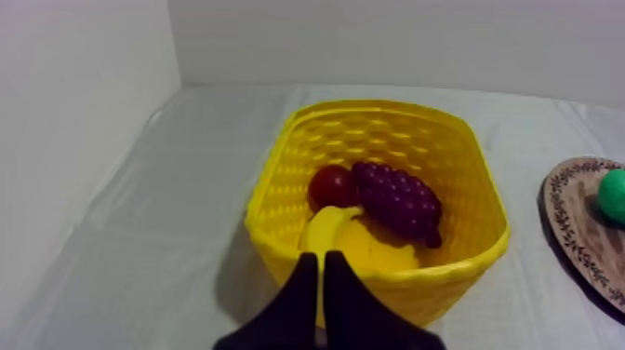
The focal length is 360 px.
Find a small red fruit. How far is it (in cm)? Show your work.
Location: (330, 184)
Endpoints: (308, 189), (354, 184)
Size in pixels = √((354 − 308)² + (189 − 184)²) = 46 px
Real size ≈ 5.0 cm
Depth = focal length × real size / size in pixels = 360 × 5.0 / 46 = 39.1 cm
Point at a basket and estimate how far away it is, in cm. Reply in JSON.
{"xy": [464, 271], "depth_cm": 20.2}
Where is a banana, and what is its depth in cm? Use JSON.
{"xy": [324, 229], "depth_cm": 33.9}
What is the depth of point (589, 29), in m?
0.538
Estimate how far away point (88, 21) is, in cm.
40.6
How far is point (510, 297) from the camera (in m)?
0.300
